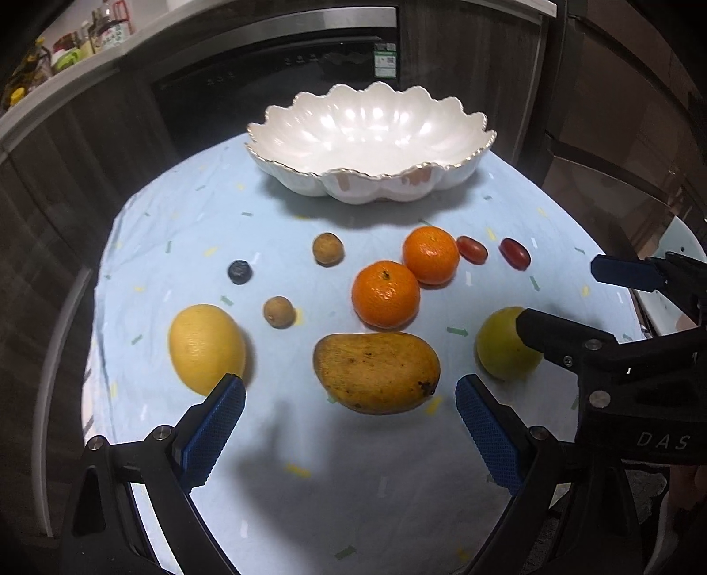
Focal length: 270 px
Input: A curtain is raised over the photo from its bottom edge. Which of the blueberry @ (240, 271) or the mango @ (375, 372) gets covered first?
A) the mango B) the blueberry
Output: A
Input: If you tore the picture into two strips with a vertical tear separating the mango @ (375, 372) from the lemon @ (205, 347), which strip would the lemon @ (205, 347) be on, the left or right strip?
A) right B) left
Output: B
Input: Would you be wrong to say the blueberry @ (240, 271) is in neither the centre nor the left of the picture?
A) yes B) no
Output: A
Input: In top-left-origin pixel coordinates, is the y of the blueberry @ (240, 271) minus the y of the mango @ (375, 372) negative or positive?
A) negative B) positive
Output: A
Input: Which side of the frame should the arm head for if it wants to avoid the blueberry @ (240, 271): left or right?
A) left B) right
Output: B
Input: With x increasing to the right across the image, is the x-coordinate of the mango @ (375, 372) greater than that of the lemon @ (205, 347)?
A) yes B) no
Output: A
